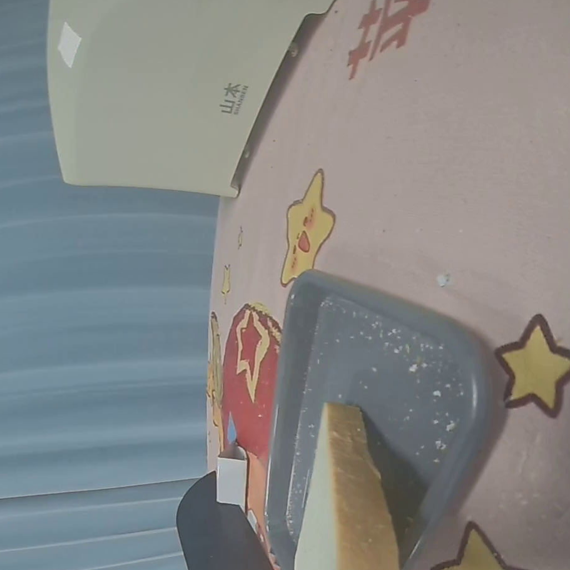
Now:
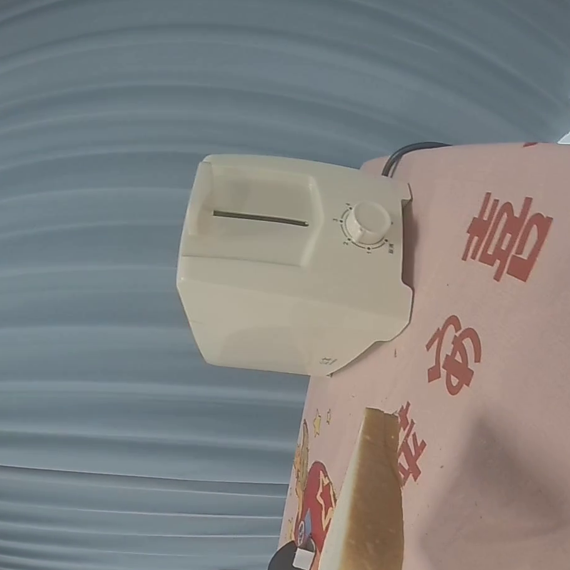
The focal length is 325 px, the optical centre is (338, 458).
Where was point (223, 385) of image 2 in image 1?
[121, 358]
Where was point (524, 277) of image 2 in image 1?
out of view
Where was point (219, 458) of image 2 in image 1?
[130, 457]
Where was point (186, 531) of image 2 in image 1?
[111, 559]
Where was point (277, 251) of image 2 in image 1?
out of view
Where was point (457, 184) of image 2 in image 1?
out of view
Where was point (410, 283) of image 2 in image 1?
out of view
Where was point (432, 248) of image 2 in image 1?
out of view
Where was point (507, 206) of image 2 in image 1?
out of view
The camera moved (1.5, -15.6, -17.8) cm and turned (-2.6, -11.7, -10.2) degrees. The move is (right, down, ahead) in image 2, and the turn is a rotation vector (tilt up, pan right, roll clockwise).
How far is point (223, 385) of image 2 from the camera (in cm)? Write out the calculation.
Same point in image 1: (121, 358)
Lens distortion: too large to triangulate
Depth by eye: about 103.9 cm
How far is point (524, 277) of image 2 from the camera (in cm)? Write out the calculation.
Same point in image 1: out of view, so can't triangulate
Depth by eye: about 12.0 cm
